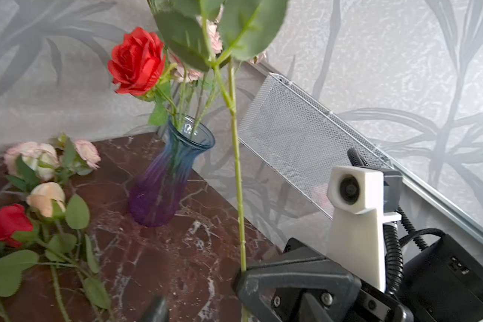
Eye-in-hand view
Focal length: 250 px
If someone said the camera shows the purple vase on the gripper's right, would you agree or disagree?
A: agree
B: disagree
B: disagree
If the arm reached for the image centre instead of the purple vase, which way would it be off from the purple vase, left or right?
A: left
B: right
B: right
